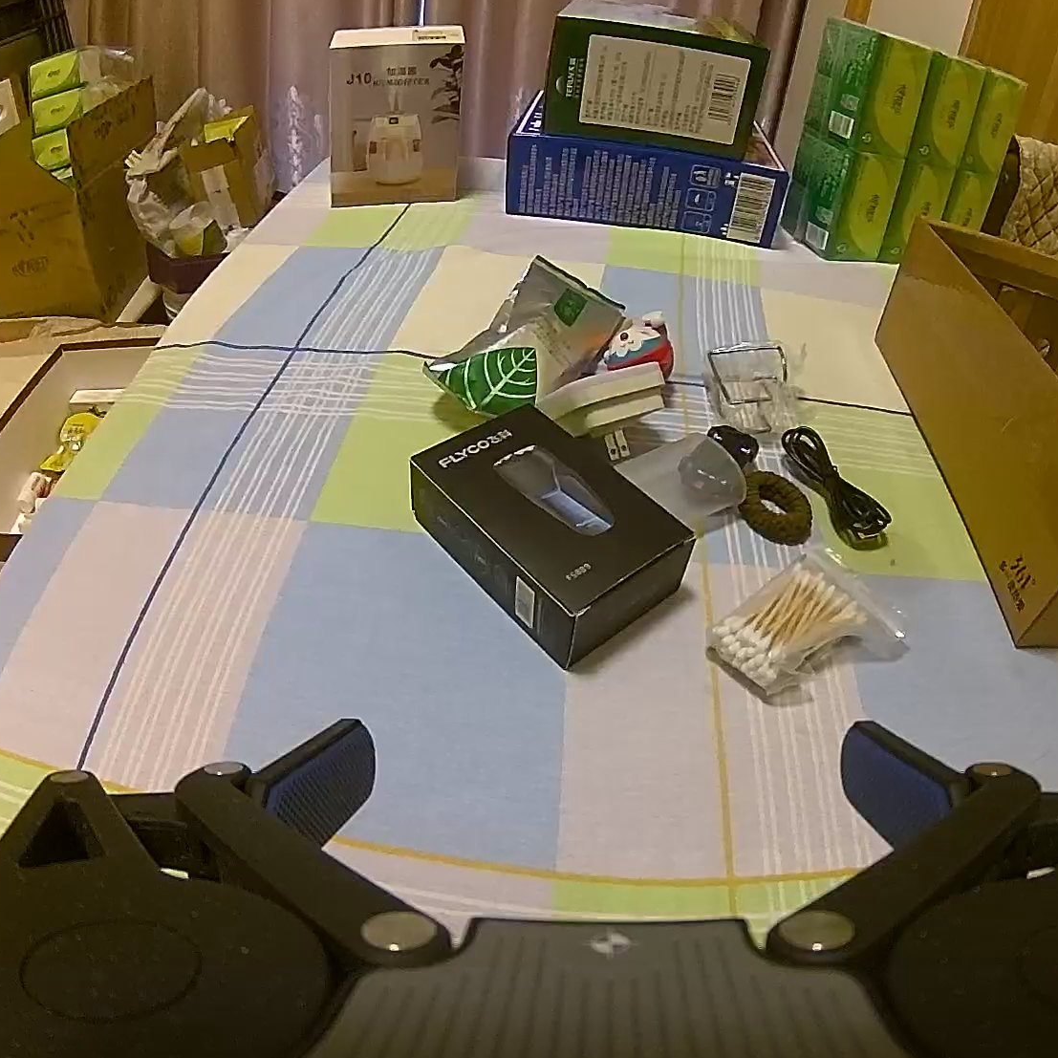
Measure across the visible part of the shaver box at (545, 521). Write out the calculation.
Physical size: about 9.0 cm
Endpoints: (481, 586), (607, 460)
Apparent size = sqrt((607 - 481)^2 + (586 - 460)^2) = 178 px
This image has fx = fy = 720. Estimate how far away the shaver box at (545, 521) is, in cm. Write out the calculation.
Distance = focal length * physical size / apparent size = 720 * 9.0 / 178 = 36.4 cm
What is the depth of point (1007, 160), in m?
0.712
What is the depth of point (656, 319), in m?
0.491
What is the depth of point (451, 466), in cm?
35.0
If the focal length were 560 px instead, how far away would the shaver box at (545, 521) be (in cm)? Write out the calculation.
Distance = focal length * physical size / apparent size = 560 * 9.0 / 178 = 28.3 cm
